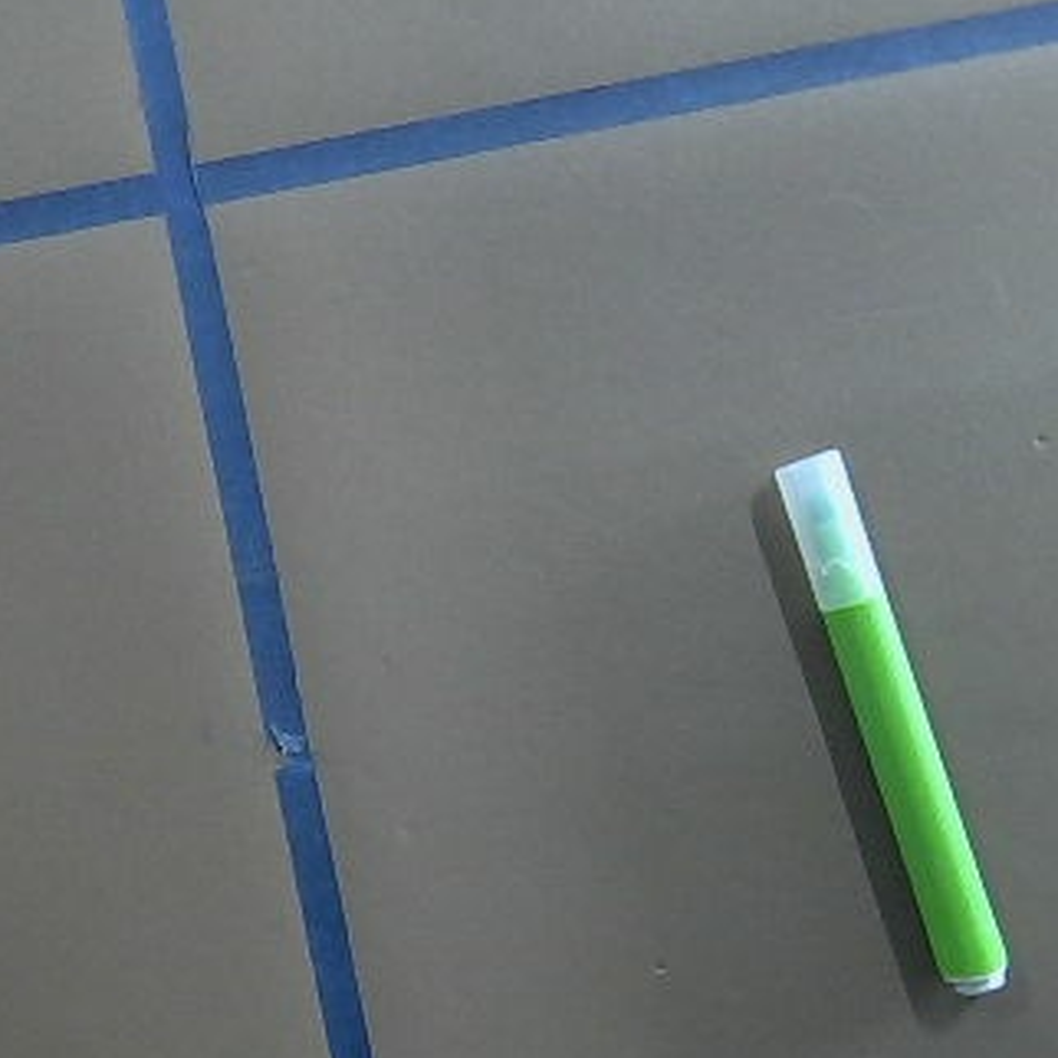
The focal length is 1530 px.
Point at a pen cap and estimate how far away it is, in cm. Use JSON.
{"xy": [823, 507], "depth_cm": 35.8}
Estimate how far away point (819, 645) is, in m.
0.365
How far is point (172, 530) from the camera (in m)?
0.362
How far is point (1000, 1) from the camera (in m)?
0.360
